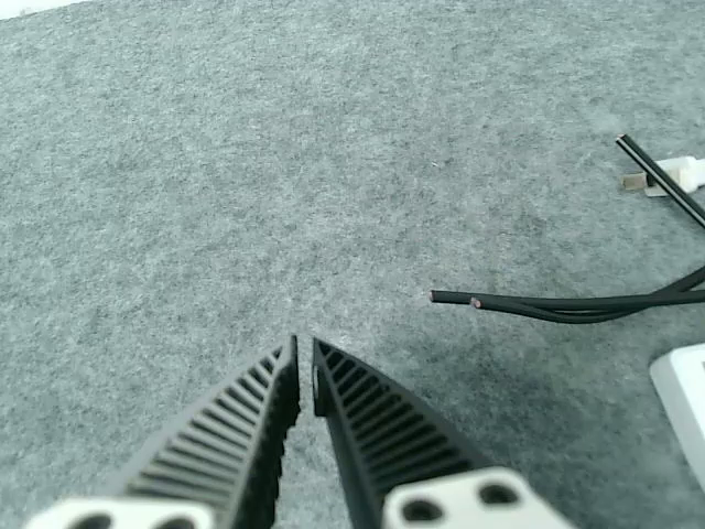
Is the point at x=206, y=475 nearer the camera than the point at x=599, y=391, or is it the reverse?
point at x=206, y=475
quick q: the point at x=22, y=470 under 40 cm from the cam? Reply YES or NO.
YES
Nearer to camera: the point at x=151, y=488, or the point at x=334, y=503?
point at x=151, y=488
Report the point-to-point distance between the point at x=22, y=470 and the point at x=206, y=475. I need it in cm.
12.2
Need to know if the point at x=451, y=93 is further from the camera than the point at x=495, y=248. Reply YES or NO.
YES
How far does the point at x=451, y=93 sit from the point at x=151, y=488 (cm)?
18.0
